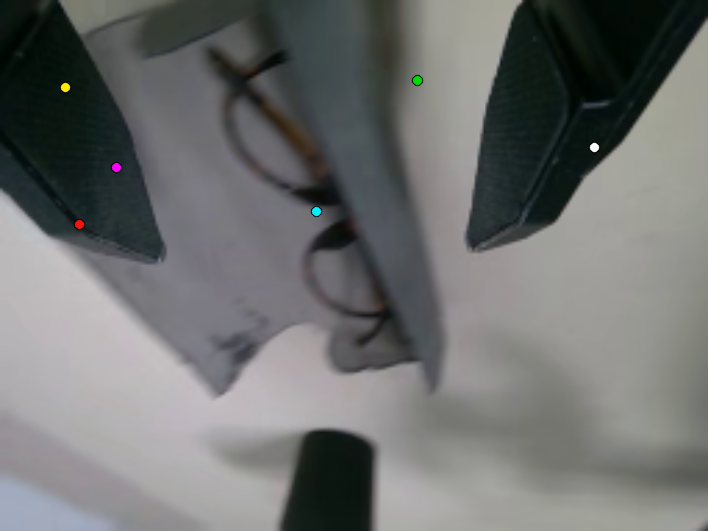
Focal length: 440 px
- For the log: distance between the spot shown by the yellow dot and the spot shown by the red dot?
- ~2.2 cm
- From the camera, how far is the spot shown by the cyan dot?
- ~16.0 cm
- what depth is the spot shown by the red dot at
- ~7.3 cm
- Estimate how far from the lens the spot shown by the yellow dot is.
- ~6.8 cm
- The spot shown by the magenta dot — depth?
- ~8.3 cm
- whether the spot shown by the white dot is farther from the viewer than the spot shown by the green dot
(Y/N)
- N
